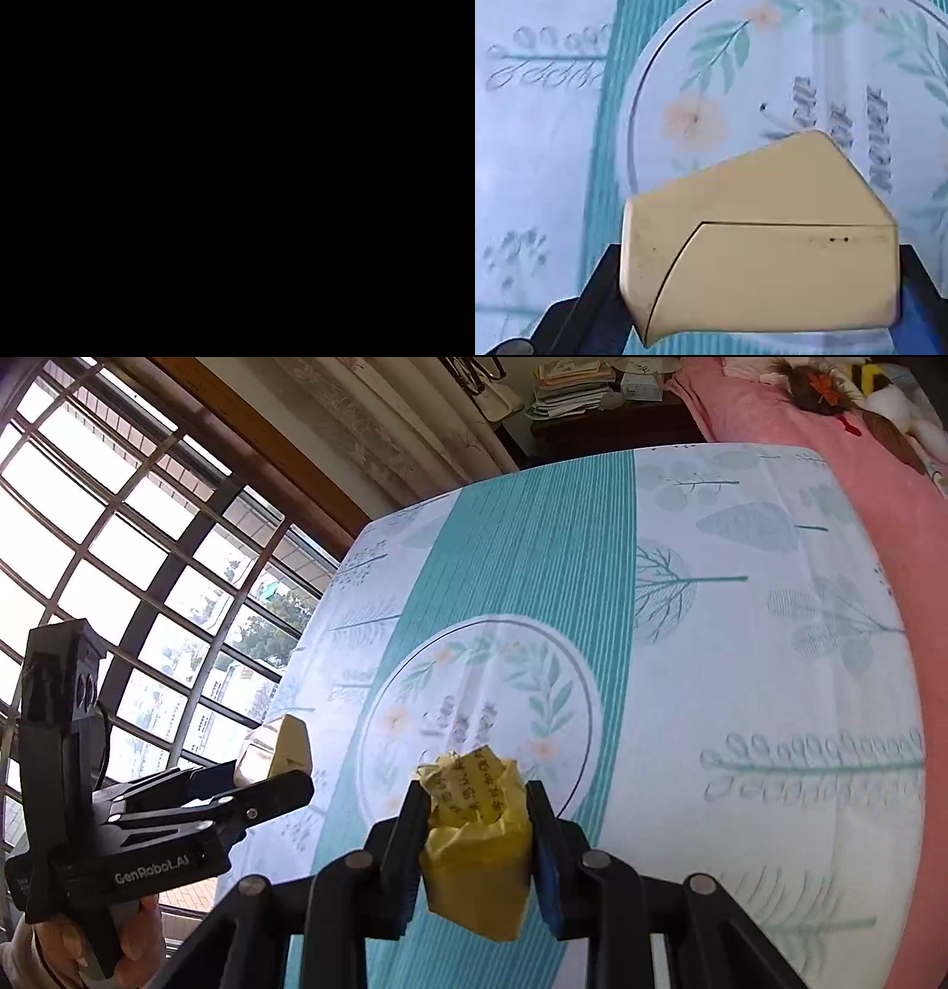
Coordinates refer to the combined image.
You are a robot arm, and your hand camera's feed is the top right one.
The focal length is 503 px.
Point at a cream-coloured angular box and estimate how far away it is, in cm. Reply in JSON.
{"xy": [764, 255], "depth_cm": 10.2}
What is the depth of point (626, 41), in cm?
25.2
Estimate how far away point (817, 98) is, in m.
0.25
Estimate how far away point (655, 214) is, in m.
0.10
